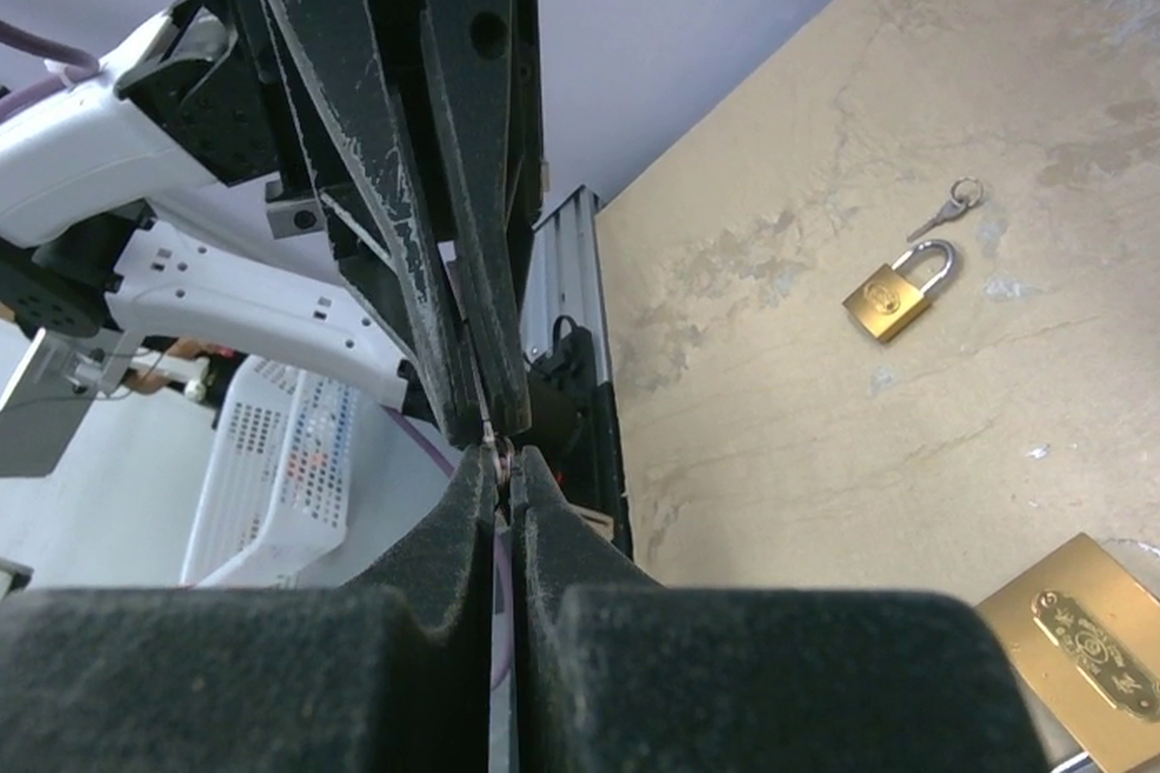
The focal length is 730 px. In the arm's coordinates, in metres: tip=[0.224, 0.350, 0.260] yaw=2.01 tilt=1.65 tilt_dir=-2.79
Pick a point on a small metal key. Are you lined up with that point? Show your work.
Small metal key: pixel (499, 455)
Going straight down, the gripper lands at: (504, 458)
Offset right in the picture: about 0.007 m
Offset up in the picture: about -0.008 m
Picture right, in the arm's axes = (cos(yaw), sin(yaw)) = (cos(2.01), sin(2.01)) = (-0.425, 0.905)
Picture up, in the arm's axes = (-sin(yaw), cos(yaw)) = (-0.905, -0.425)
Move = offset right * picture right + offset up * picture up = 0.007 * (-0.425, 0.905) + (-0.008) * (-0.905, -0.425) = (0.004, 0.010) m
Goal = tip + move = (0.224, 0.350) + (0.004, 0.010) = (0.228, 0.360) m
Length of the move = sqrt(0.004^2 + 0.010^2) = 0.011 m
Lined up (within 0.02 m)? 0.011 < 0.02, so yes
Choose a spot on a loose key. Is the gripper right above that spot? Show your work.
Loose key: pixel (945, 210)
Going straight down, the gripper lands at: (504, 458)
Offset right in the picture: about 0.081 m
Offset up in the picture: about 0.244 m
Picture right, in the arm's axes = (cos(yaw), sin(yaw)) = (cos(2.01), sin(2.01)) = (-0.425, 0.905)
Picture up, in the arm's axes = (-sin(yaw), cos(yaw)) = (-0.905, -0.425)
Move = offset right * picture right + offset up * picture up = 0.081 * (-0.425, 0.905) + 0.244 * (-0.905, -0.425) = (-0.255, -0.030) m
Goal = tip + move = (0.224, 0.350) + (-0.255, -0.030) = (-0.031, 0.320) m
Length of the move = sqrt((-0.255)^2 + (-0.030)^2) = 0.257 m
Lined up (within 0.02 m)? 0.257 >= 0.02, so no
